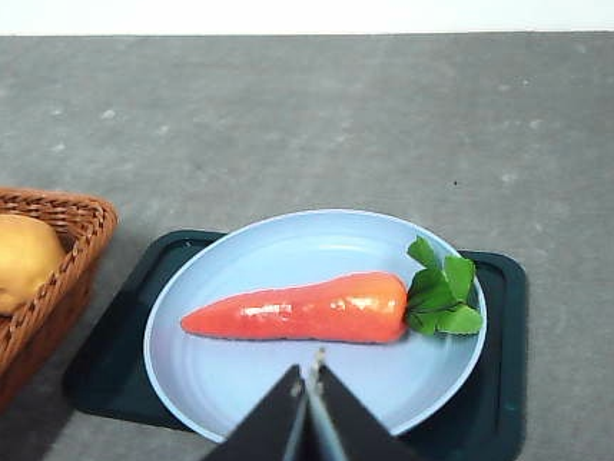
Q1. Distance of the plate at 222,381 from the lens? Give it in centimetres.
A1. 37 centimetres

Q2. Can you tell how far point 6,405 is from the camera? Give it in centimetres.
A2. 38 centimetres

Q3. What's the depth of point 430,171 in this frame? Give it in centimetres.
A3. 53 centimetres

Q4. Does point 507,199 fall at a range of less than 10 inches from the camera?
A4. No

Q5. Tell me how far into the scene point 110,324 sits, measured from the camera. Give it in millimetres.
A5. 427 millimetres

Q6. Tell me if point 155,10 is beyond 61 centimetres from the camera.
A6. Yes

